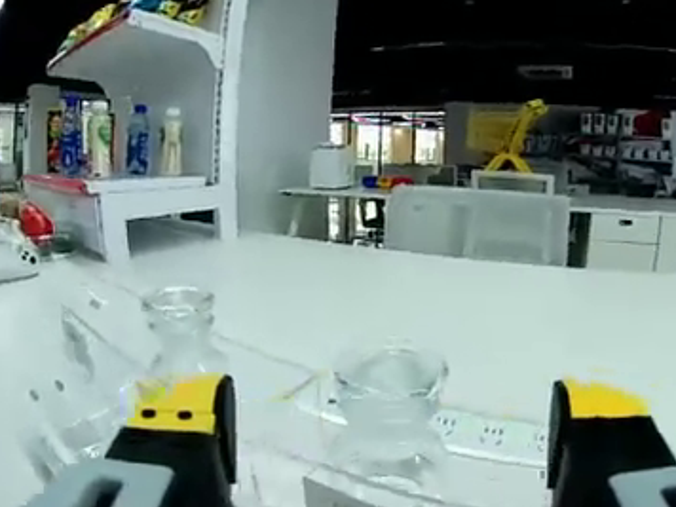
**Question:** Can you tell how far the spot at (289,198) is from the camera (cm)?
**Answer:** 319.6 cm

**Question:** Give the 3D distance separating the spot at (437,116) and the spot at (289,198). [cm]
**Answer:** 270.7 cm

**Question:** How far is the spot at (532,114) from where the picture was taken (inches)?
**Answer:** 81.0 in

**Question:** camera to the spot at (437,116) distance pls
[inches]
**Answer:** 191.3 in

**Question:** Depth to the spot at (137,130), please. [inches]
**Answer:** 42.0 in

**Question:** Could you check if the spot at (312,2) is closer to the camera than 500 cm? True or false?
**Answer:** True

